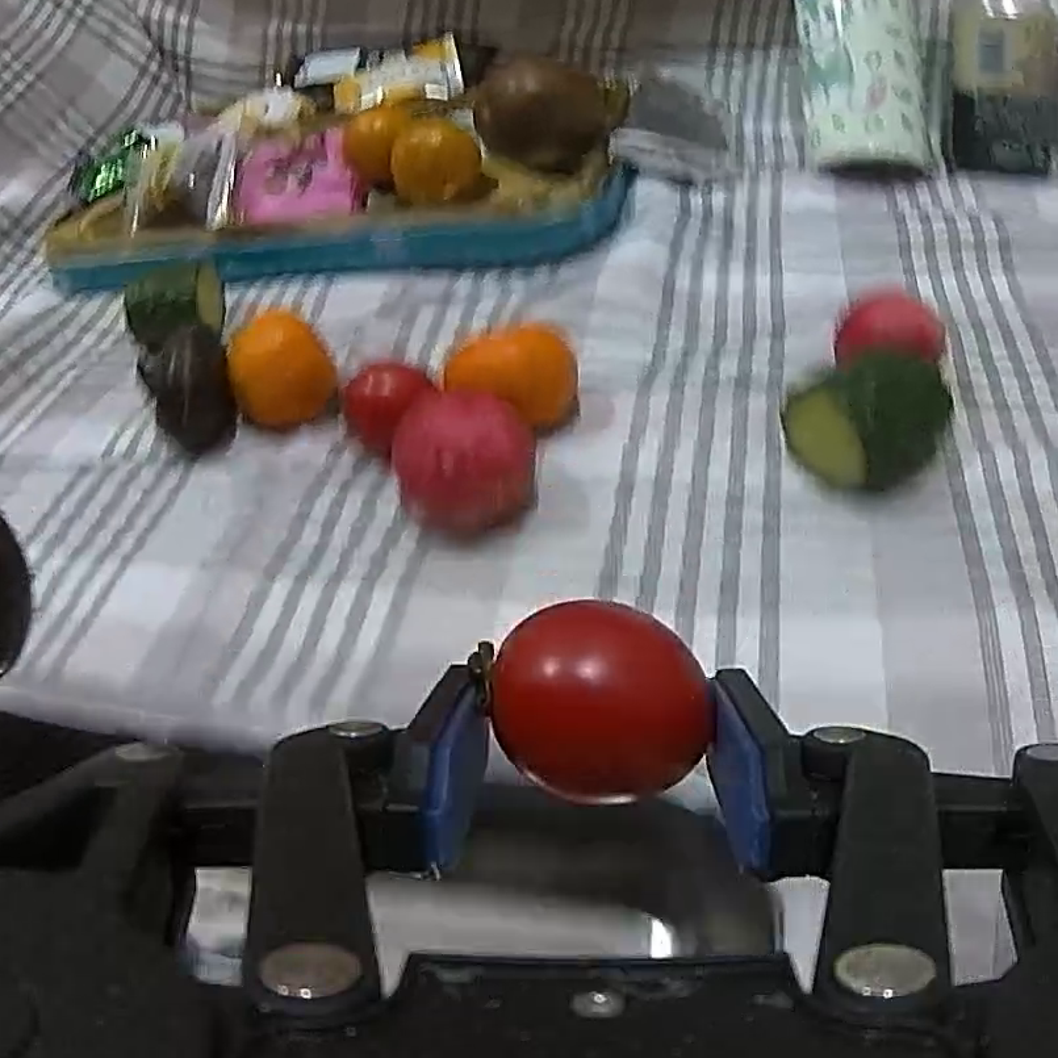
<question>relative to the red tomato at pixel x=596, y=693, is the cut cucumber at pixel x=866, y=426 left or right in the picture?</question>
<answer>right</answer>
<question>As the image shows it, is the red fruit at pixel x=464, y=450 left or right of the cut cucumber?</question>
<answer>left</answer>
<question>Ignoring left and right, is the red fruit at pixel x=464, y=450 up or down from the red tomato at pixel x=596, y=693 in the picture?</question>
<answer>up</answer>
<question>In terms of width, is the red fruit at pixel x=464, y=450 larger than 0.07 m? Write 1 for yes and 0 for no.</question>
<answer>0</answer>
<question>Compared with the red tomato at pixel x=596, y=693, is the cut cucumber down or up in the picture?</question>
<answer>up</answer>
<question>Would a robot that picked up the cut cucumber and carried it to the red tomato at pixel x=596, y=693 need to move it farther from the camera or closer to the camera?</question>
<answer>closer</answer>
<question>Is the cut cucumber too wide to be grasped by fingers that can open only to 0.1 m? Write 1 for yes and 0 for no.</question>
<answer>0</answer>
